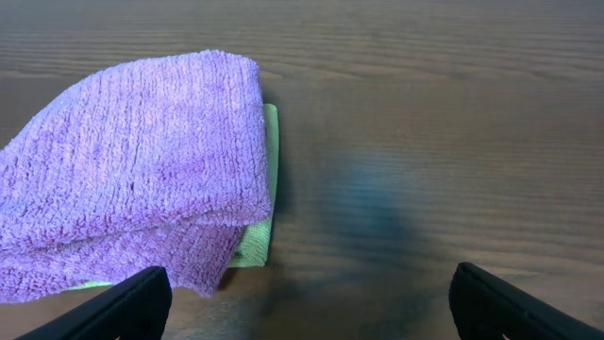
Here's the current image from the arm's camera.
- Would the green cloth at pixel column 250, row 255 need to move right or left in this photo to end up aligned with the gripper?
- right
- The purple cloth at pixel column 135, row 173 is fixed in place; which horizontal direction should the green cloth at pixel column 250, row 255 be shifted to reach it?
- left
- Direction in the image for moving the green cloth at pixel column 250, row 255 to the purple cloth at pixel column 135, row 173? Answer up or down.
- up
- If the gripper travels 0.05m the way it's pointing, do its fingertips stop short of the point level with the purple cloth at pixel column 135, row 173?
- yes
